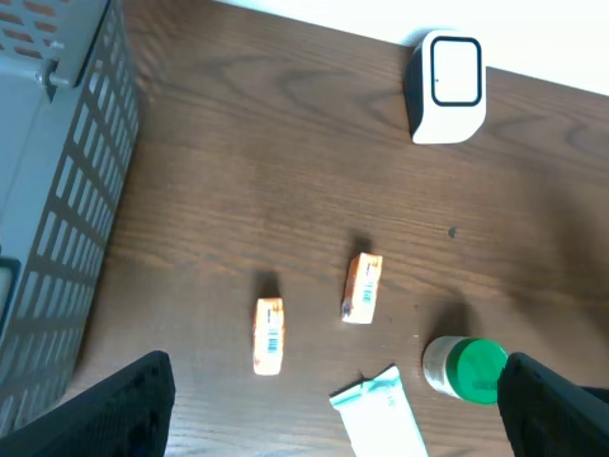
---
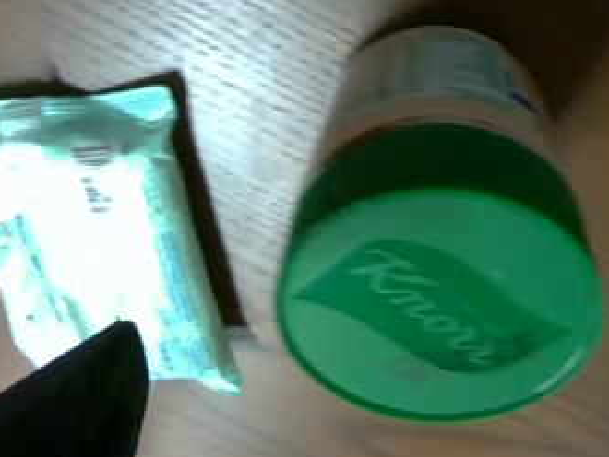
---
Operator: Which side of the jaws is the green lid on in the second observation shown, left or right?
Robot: Right.
